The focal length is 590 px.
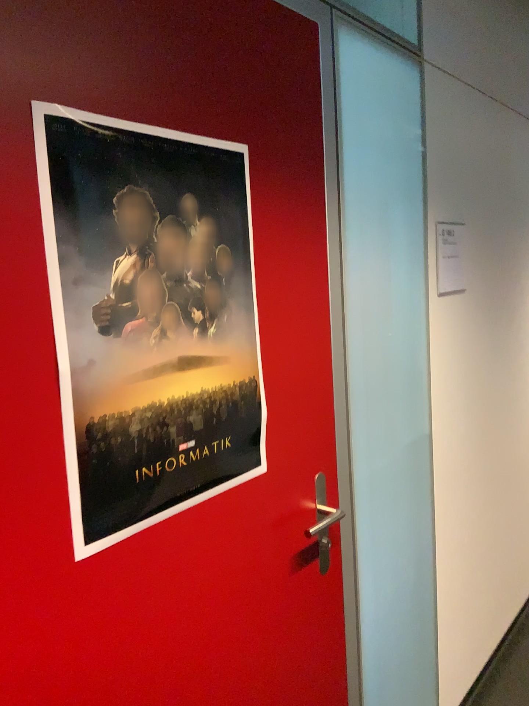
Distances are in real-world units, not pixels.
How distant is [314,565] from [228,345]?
1.91ft

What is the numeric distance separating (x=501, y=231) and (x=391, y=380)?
3.04 feet

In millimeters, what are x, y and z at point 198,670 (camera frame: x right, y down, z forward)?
(-114, 571, 1036)

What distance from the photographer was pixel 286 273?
3.94 ft

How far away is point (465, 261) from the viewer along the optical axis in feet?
6.80

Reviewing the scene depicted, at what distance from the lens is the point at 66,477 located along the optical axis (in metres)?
0.81

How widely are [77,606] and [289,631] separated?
1.86 feet

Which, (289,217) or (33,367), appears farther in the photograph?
(289,217)

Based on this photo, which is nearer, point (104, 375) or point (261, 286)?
point (104, 375)

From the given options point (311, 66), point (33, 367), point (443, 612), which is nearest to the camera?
point (33, 367)

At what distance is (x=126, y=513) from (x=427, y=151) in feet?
4.41

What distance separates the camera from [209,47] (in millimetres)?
1006

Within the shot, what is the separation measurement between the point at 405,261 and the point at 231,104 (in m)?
0.77

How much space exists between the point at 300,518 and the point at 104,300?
2.26 ft

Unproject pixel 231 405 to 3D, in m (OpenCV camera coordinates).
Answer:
(-0.06, 0.11, 1.07)

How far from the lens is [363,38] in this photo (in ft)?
4.68

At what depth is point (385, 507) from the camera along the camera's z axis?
5.22 feet

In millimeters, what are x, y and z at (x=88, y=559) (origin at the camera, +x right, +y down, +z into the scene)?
(-253, 310, 851)

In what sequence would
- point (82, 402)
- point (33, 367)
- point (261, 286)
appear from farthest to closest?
point (261, 286), point (82, 402), point (33, 367)

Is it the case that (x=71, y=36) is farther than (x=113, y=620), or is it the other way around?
(x=113, y=620)

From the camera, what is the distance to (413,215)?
1.68 metres

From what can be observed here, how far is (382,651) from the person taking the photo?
161 centimetres

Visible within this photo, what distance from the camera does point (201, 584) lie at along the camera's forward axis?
103 centimetres
